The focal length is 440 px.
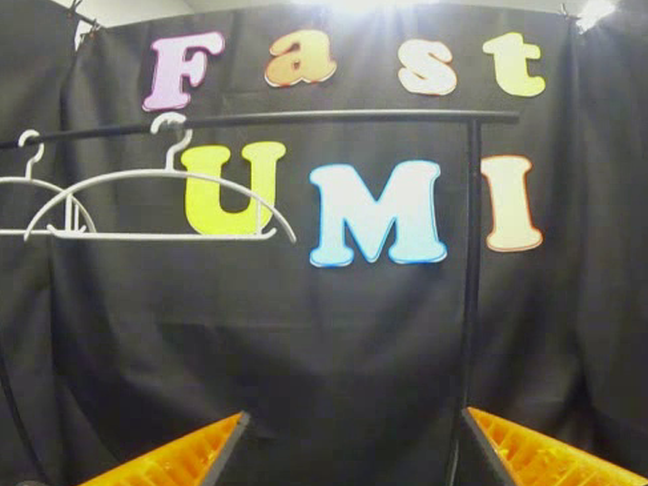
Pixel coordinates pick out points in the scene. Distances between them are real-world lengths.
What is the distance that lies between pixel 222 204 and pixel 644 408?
1.272 m

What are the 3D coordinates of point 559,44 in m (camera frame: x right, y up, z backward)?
(0.803, 0.775, -1.160)

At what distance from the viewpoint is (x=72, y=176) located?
4.001ft

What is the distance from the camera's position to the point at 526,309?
109.2cm

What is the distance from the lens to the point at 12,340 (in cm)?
95.5

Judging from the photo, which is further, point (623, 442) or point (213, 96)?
point (213, 96)

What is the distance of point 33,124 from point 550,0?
303.6 centimetres

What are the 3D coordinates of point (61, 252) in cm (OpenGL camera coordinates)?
(-81.3, -4.1, -114.4)

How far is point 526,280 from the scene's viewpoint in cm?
108.7

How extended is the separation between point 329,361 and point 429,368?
0.272 metres

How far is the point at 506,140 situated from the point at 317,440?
1.123 meters

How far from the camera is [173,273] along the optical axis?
1153mm

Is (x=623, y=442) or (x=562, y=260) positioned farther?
(x=562, y=260)

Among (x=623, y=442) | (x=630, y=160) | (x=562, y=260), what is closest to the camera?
(x=623, y=442)

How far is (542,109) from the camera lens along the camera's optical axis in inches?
44.59

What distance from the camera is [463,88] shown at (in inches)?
45.83

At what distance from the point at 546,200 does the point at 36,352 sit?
5.218 feet

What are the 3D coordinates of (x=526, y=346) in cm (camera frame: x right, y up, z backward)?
(57.7, -34.8, -110.2)

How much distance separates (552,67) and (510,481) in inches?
57.80

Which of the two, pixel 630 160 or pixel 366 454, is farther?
pixel 366 454

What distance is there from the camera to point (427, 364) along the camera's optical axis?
3.585 ft

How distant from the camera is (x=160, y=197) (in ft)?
3.969

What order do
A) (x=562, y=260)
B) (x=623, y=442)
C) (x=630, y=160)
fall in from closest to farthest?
1. (x=623, y=442)
2. (x=630, y=160)
3. (x=562, y=260)
